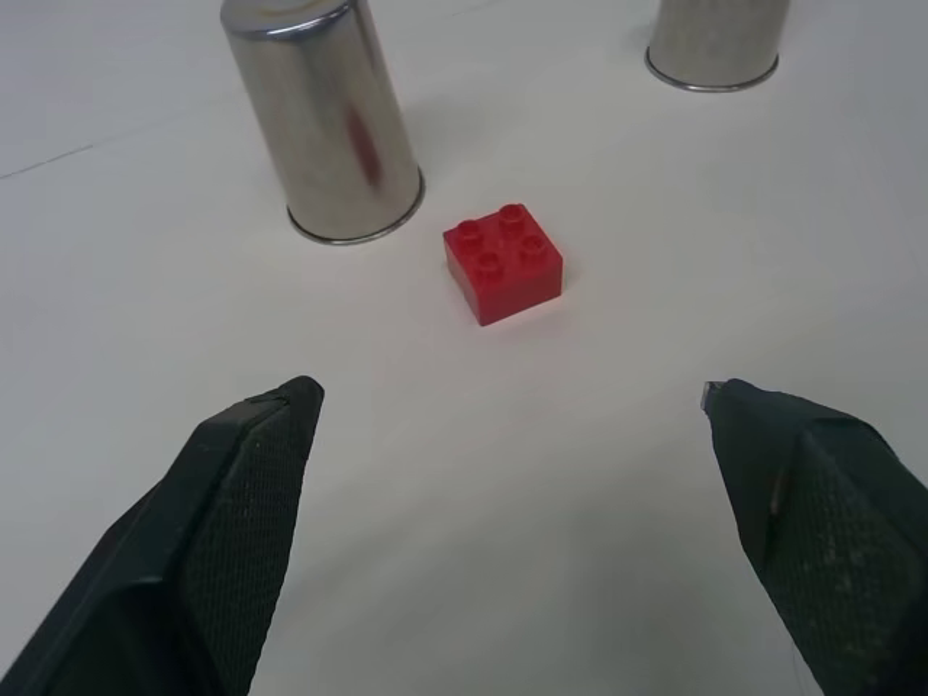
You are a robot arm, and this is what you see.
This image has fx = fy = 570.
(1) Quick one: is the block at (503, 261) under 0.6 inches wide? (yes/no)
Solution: no
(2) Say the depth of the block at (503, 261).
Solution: It's about 18.5 centimeters away.
